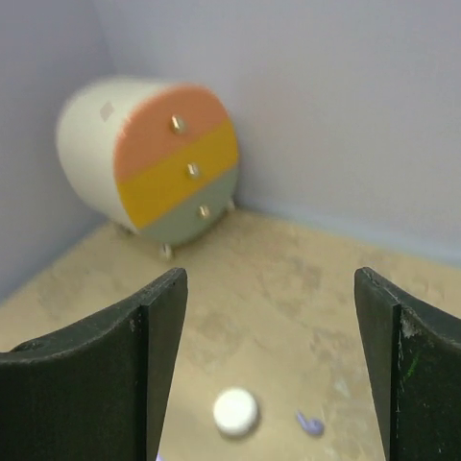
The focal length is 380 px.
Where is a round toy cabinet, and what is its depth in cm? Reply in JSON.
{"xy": [153, 155], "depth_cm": 52.2}
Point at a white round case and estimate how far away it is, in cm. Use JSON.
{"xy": [236, 412], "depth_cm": 40.7}
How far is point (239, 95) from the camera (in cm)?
59.8
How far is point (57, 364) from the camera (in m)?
0.06
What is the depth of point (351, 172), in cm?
57.7
